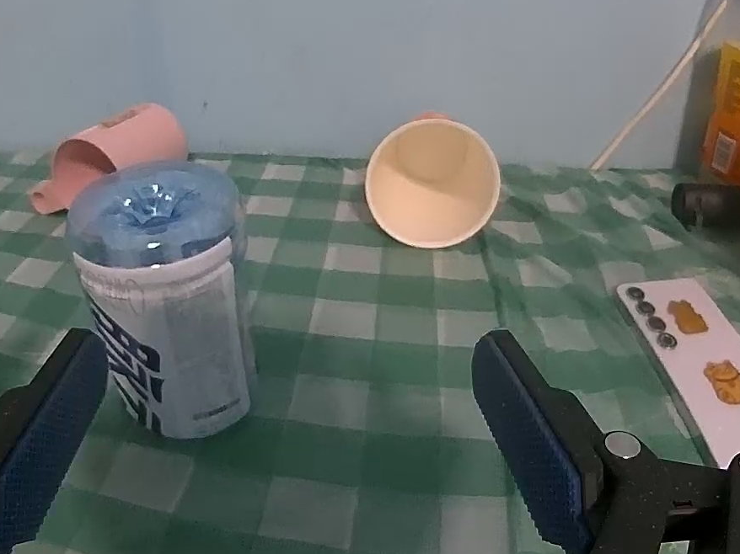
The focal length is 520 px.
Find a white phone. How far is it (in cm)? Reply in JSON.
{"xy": [710, 375], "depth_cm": 20.2}
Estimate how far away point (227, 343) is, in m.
0.196
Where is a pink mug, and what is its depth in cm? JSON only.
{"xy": [111, 156], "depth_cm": 34.4}
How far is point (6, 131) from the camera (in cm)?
51.9
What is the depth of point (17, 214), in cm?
39.8
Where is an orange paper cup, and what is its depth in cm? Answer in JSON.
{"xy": [433, 195], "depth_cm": 37.6}
